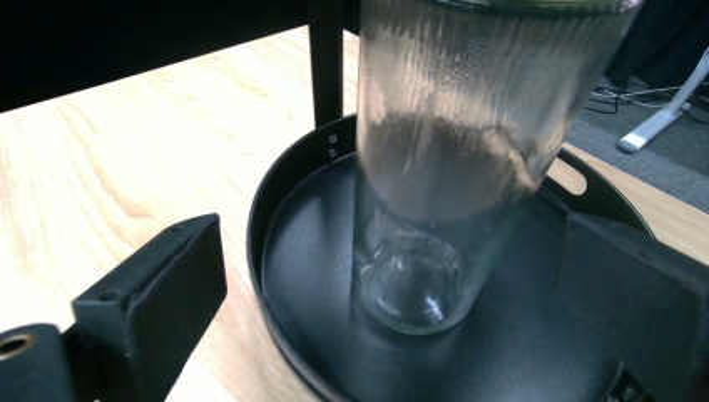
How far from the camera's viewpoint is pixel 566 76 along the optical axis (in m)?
0.103

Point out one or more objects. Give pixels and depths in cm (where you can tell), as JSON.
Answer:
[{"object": "thin black post", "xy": [325, 57], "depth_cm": 26.6}, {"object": "tall clear ribbed glass", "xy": [435, 168]}]

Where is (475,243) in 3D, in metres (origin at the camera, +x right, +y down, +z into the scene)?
(0.053, 0.019, 0.158)

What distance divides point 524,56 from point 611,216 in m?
0.213

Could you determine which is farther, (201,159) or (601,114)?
(601,114)

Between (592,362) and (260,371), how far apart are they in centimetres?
18.9

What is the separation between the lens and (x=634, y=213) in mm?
234

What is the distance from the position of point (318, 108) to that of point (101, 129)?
0.217 m

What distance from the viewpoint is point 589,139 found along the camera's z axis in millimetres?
1432

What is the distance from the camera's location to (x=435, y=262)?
0.549 ft

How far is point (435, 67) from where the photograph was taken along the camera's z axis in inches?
4.20

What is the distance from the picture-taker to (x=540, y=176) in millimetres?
140

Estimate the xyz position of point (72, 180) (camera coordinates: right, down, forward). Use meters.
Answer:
(-0.231, -0.017, 0.297)

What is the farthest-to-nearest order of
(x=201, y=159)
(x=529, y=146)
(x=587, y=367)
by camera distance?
(x=201, y=159)
(x=587, y=367)
(x=529, y=146)

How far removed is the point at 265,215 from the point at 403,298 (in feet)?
0.372

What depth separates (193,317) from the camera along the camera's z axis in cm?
7.5

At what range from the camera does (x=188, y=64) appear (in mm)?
429

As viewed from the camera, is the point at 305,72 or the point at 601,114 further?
the point at 601,114
